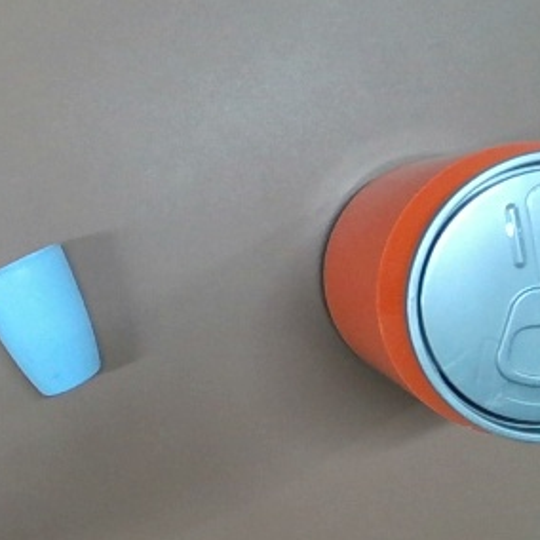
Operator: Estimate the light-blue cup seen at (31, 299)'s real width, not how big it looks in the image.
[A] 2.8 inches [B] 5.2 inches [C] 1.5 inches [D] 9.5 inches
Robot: [A] 2.8 inches
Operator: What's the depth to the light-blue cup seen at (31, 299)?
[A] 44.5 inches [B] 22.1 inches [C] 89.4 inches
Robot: [B] 22.1 inches
